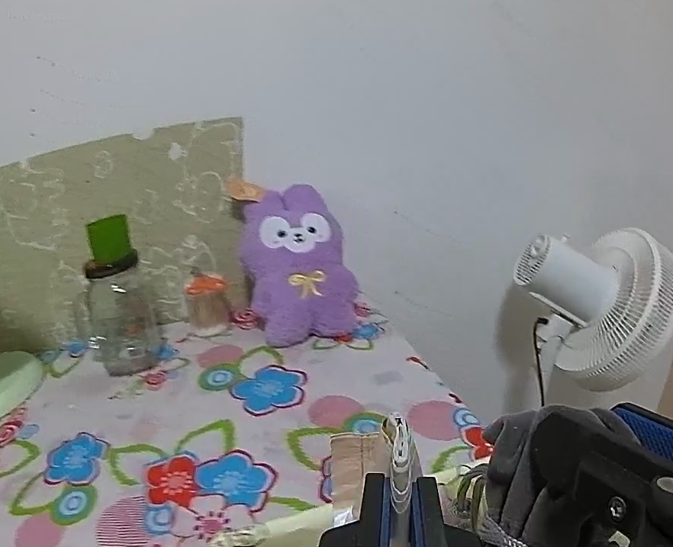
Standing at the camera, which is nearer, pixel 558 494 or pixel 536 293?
pixel 558 494

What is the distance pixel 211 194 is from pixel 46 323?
1.032 ft

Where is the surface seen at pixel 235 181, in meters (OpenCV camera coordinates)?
(-0.141, -0.131, 0.641)

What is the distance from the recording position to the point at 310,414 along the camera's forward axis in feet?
1.428

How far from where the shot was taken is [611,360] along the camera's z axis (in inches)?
23.60

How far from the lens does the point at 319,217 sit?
0.624 m

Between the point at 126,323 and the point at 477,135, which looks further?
the point at 477,135

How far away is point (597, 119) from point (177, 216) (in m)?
0.755

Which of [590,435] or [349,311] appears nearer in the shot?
[590,435]

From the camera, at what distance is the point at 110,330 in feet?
1.661

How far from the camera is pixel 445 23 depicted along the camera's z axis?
649 millimetres

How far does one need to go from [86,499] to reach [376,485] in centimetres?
35.2

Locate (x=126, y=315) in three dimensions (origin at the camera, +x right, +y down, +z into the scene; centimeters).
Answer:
(-24.7, 3.9, 51.1)

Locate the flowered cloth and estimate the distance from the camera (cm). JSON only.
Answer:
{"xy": [207, 413], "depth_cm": 44.8}

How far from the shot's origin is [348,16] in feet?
2.008

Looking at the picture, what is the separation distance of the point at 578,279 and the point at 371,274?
1.064 ft

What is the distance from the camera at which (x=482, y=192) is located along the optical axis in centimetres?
75.7

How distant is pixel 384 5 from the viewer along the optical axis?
618mm
